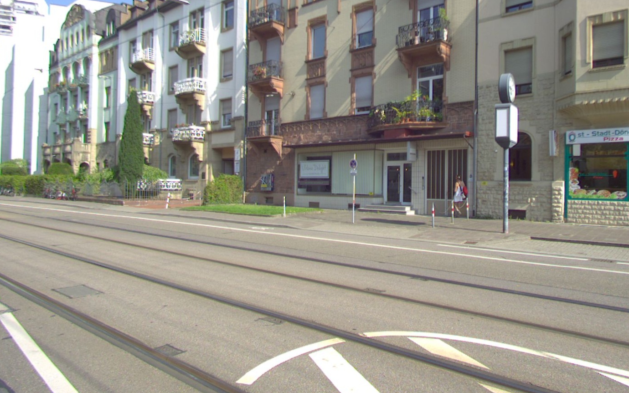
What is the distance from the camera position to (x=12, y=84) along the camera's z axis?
7337 cm

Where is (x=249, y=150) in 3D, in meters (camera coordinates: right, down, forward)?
(-4.28, -3.01, 30.59)

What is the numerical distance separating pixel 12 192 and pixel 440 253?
4753 centimetres

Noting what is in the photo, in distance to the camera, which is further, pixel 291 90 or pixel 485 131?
pixel 291 90

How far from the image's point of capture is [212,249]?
10.4 metres

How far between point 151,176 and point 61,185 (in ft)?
44.5

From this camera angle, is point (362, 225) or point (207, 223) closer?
point (362, 225)

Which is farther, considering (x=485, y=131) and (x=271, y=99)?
(x=271, y=99)

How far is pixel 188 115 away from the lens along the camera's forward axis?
35.6 m

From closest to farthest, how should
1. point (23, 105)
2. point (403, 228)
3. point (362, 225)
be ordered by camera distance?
point (403, 228)
point (362, 225)
point (23, 105)

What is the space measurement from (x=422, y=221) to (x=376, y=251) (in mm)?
8311

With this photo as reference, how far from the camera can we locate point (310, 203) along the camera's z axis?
86.9 ft

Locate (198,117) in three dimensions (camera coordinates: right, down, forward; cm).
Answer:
(-872, -579, 3471)

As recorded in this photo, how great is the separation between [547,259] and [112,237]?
36.5 feet

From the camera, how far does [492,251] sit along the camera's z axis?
12070mm

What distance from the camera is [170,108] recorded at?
3800cm

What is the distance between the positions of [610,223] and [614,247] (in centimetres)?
453

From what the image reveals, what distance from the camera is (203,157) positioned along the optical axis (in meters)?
33.8

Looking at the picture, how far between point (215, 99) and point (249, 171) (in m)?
6.67

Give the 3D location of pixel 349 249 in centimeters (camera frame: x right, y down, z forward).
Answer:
(86, 126, 1117)

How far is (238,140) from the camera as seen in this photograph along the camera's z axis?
102 ft

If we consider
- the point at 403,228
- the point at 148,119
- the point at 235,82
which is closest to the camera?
the point at 403,228

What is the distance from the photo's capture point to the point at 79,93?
49889 mm
